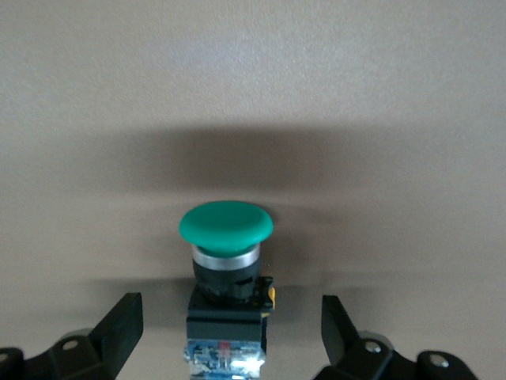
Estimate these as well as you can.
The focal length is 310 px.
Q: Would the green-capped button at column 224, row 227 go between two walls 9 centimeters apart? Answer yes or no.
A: yes
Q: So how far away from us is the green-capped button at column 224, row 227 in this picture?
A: 12.5 centimeters
